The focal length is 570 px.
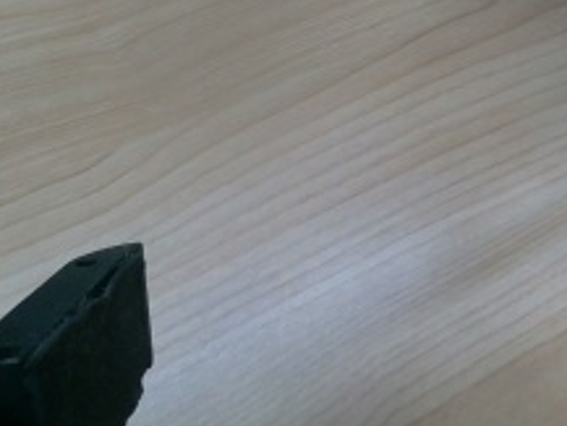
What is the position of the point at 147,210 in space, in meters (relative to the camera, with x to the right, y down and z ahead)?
(-0.041, -0.001, 0.174)

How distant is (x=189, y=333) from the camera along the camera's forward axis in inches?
5.92

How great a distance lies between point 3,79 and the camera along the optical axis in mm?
211

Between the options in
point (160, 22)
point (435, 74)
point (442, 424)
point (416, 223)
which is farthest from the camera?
point (160, 22)

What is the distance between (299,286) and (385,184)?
0.044 metres

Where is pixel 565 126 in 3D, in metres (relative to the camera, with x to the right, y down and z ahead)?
(0.093, -0.029, 0.184)

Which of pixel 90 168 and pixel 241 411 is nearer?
pixel 241 411

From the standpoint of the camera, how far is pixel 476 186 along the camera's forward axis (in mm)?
172

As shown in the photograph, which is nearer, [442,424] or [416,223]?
[442,424]

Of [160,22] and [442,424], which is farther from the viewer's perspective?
[160,22]

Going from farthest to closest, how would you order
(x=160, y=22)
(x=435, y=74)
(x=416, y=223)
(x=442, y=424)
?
(x=160, y=22) → (x=435, y=74) → (x=416, y=223) → (x=442, y=424)

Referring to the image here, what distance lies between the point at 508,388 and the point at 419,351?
0.023 metres

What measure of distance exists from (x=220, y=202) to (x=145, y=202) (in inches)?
0.91

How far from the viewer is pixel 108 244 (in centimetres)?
16.8

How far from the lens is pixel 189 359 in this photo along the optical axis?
0.479ft

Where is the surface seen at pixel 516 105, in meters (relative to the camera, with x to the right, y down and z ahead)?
(0.079, -0.036, 0.190)

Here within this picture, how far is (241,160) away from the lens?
0.183 m

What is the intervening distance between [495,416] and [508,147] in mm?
88

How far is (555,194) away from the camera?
0.553ft

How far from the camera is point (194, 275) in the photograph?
0.160m

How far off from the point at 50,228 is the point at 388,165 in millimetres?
104

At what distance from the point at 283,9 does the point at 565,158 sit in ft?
0.394

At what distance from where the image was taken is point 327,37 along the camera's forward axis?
0.706ft
